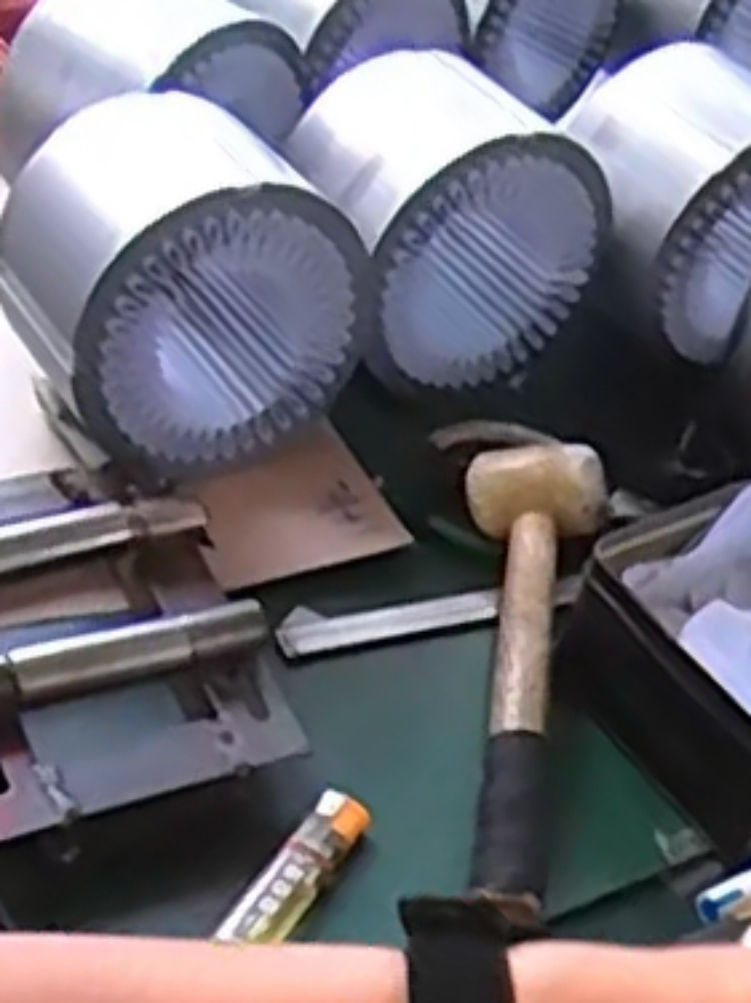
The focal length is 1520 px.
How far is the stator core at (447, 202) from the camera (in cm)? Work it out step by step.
Opposite edges: (447, 51), (447, 395)
Physical span ≈ 18.4 cm
Span in pixels = 395 - 51 = 344 px
Depth = focal length * physical span / span in pixels = 1520 * 18.4 / 344 = 81.3 cm
